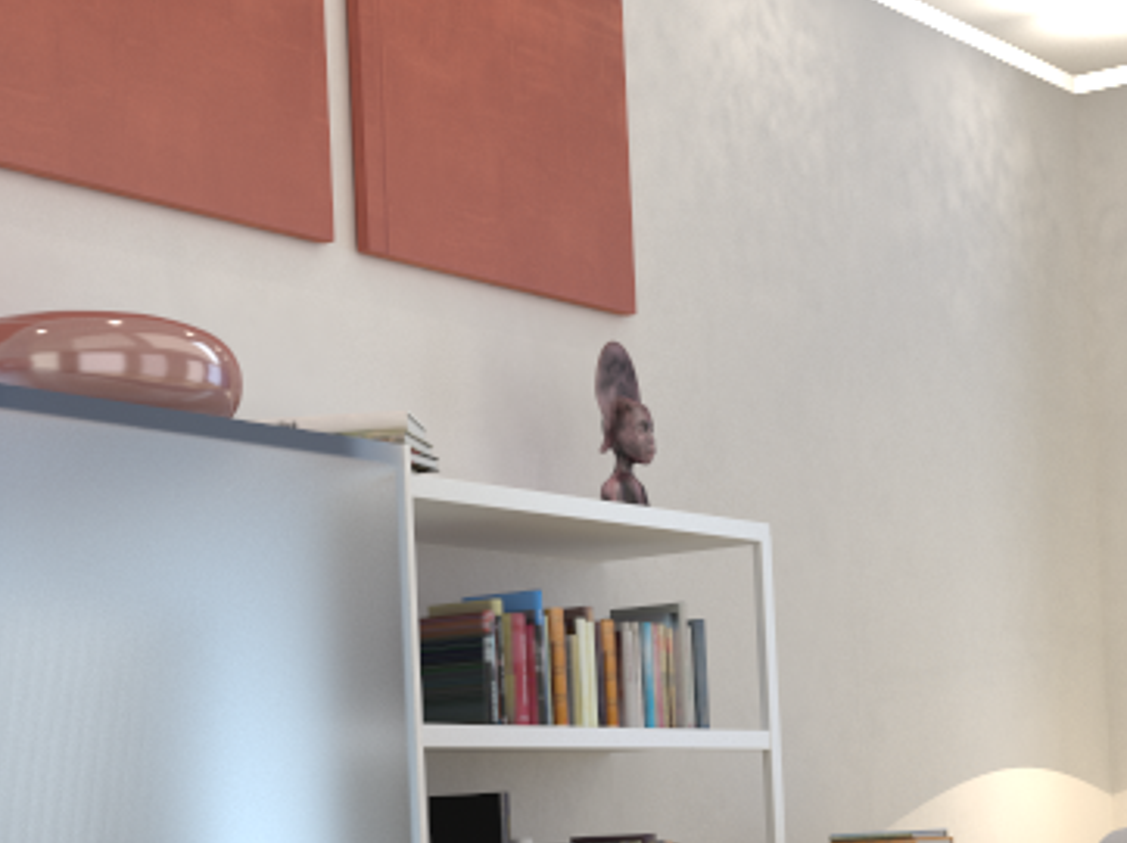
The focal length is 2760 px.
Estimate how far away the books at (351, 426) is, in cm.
529.9
